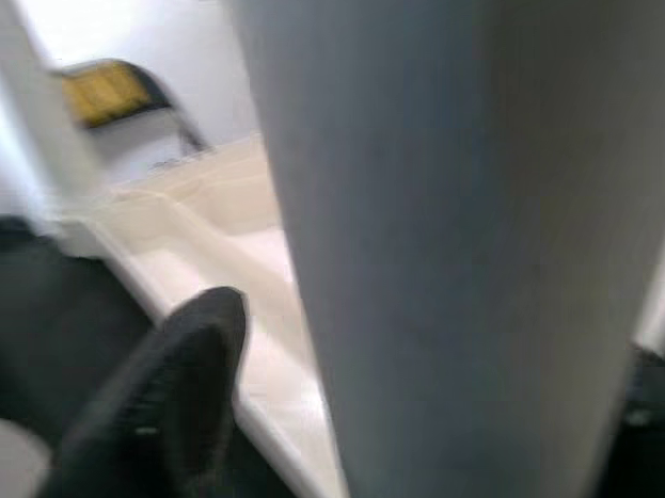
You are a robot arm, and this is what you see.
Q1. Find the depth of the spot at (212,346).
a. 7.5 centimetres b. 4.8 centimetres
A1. a

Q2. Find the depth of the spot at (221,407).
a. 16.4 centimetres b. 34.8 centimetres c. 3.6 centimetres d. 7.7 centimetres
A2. d

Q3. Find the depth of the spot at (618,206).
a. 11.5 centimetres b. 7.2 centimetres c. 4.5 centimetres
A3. c

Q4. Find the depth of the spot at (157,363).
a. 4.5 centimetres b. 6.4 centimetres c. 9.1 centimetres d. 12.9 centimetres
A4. b

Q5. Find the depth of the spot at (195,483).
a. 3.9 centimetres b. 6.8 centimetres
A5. b

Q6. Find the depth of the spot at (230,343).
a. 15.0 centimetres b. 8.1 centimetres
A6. b

